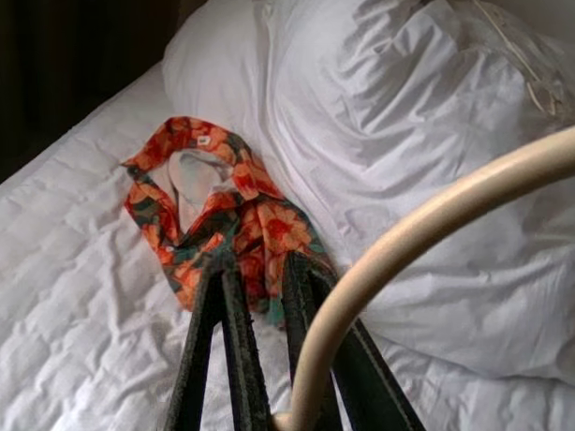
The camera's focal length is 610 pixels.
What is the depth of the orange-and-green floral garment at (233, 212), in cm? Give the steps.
True size: about 22.5 cm
Edge pixels: (163, 270), (272, 182)
Size in pixels = sqrt((272 - 163)^2 + (270 - 182)^2) = 140 px
Distance from the camera = focal length * true size / size in pixels = 610 * 22.5 / 140 = 98.0 cm
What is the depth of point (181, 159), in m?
1.039
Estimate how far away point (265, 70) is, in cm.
104.1
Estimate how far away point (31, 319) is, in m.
0.860
